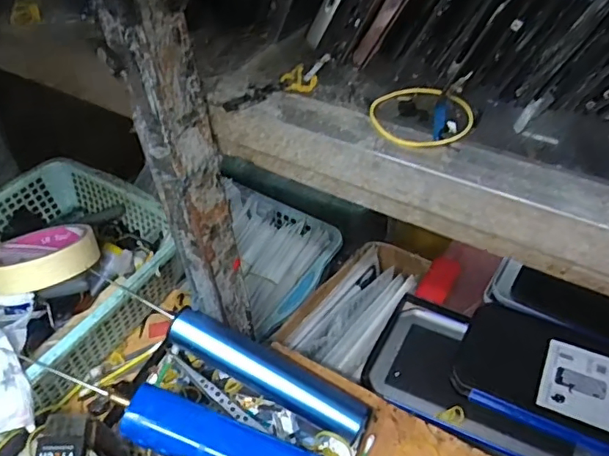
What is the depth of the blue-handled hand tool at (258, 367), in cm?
40.4
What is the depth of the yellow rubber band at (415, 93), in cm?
27.0
